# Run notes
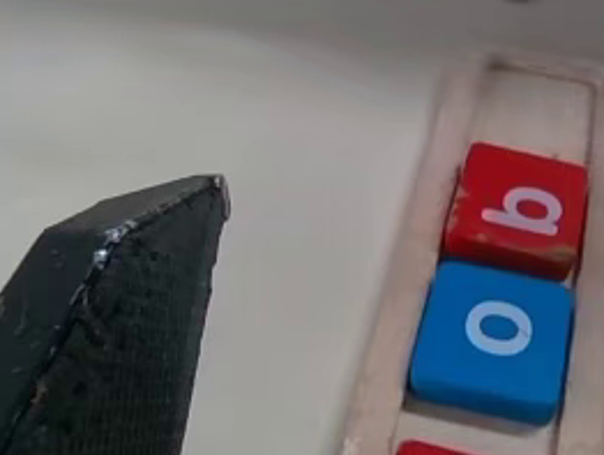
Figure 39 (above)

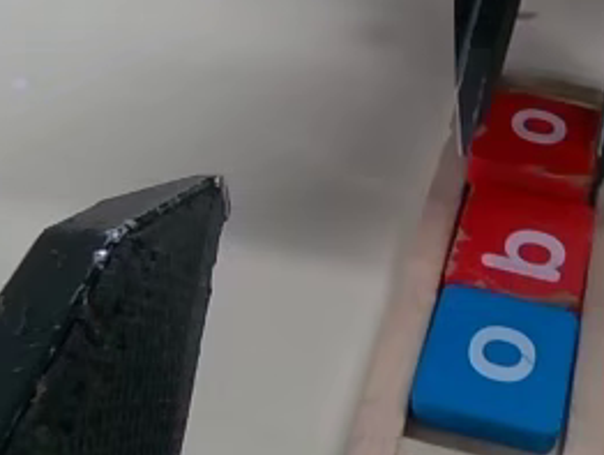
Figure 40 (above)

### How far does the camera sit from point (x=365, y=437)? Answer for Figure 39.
186 mm, roughly.

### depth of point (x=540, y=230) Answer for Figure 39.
Roughly 208 mm.

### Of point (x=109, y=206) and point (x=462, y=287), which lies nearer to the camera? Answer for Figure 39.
Point (x=109, y=206) is closest.

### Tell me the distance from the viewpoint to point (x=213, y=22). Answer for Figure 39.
The camera is 276 mm from point (x=213, y=22).

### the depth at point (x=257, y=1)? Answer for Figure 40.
Approximately 291 mm.

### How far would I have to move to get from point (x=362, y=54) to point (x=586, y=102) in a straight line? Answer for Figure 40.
Just about 68 mm.

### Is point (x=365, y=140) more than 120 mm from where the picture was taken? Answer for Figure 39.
Yes

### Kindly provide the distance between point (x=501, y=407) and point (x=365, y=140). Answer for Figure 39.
Approximately 87 mm.

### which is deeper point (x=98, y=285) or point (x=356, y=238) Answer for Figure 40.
It's point (x=356, y=238).

